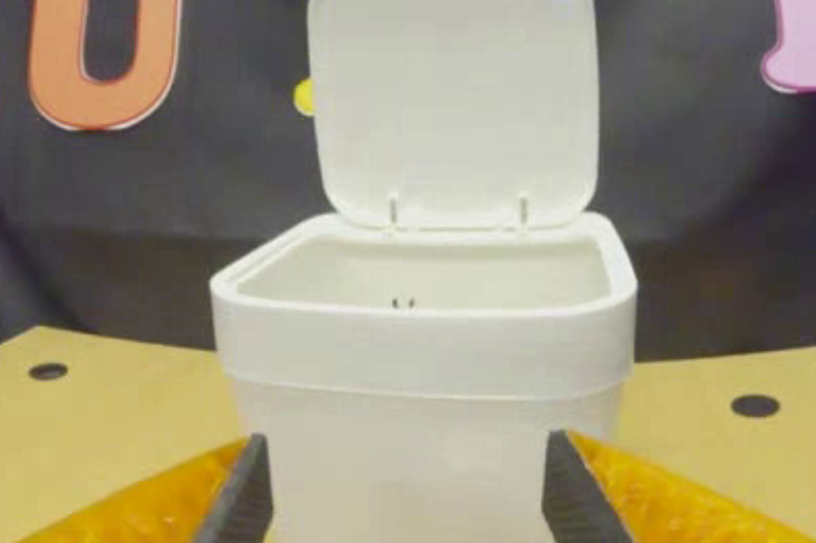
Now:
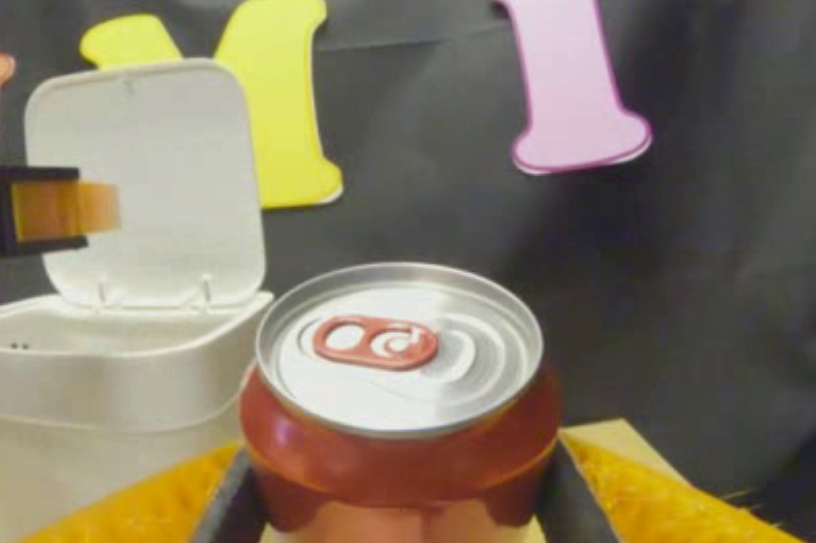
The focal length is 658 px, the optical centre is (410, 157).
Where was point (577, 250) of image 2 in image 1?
[812, 172]
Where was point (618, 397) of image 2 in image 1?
out of view
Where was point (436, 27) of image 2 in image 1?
out of view
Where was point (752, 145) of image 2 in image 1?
out of view
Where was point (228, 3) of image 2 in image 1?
out of view
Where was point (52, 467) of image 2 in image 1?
[434, 430]
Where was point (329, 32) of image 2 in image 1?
out of view
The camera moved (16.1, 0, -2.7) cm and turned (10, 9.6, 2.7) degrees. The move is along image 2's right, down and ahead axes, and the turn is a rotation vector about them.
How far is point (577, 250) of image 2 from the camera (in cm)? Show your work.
Match in image 1: (812, 172)
Lens distortion: too large to triangulate
Depth by eye ≈ 76.4 cm
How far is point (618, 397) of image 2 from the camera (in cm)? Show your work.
Match in image 1: out of view, so can't triangulate
Depth by eye ≈ 75.0 cm
